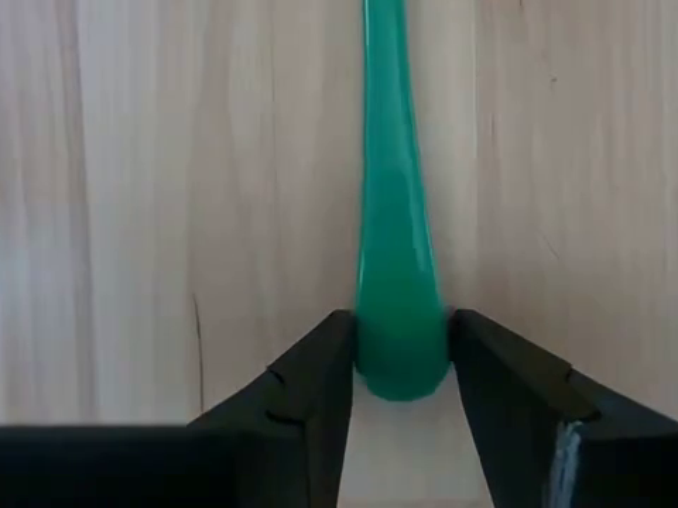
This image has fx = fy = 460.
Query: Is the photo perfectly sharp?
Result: No, it looks a little soft and blurry.
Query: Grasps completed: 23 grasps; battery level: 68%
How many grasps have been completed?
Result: 23 grasps have been completed.
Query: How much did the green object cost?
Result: Can't tell from the photo.
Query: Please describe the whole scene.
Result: Two black gripper fingers reach in from the bottom of the view, on either side of the wide, rounded end of a long green object. The object narrows toward the top of the photo, and behind it is a pale surface with wood grain.
Query: Distance from the spot at 452,459 to the point at 400,325 (centimeters)? Reply in plain English.
Result: distance from the point at 400,325 to the spot at 452,459 is roughly 3.7 cm
